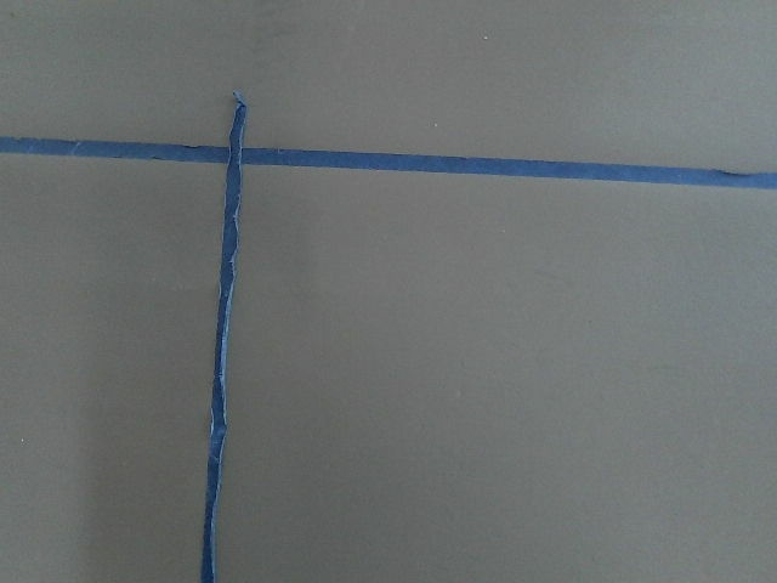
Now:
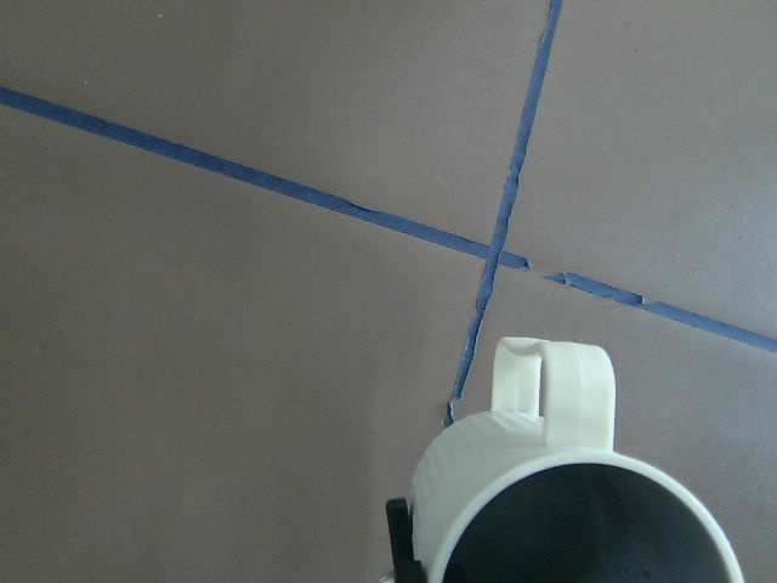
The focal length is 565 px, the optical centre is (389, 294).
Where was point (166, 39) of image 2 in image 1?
[496, 59]
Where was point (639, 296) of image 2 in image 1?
out of view
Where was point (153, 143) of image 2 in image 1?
[510, 167]
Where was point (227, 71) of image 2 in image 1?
[562, 72]
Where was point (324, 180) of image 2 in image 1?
[688, 156]
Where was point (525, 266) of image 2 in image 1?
out of view
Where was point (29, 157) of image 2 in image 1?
[403, 213]
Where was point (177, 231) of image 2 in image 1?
[555, 249]
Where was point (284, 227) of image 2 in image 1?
[659, 217]
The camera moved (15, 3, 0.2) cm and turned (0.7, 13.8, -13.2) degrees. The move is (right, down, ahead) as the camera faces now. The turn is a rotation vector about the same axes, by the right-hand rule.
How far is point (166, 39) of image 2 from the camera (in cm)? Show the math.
Same point in image 1: (496, 59)
Lens distortion: small
Without the rotation = (496, 59) rotated by (-0.7, -13.8, 13.2) degrees = (408, 87)
Shift in x = 408 - 166 = 242 px
Pixels from centre = 408 - 389 = 19 px
Depth = (focal length * move right - pixels from centre * move ahead) / shift = (565 * 15 - 19 * 0.2) / 242 = (8475 - 3.8) / 242 = 8471.2 / 242 = 35.0 cm
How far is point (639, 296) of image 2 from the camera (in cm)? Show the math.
Same point in image 1: out of view, so can't triangulate
Depth by eye ≈ 42.5 cm
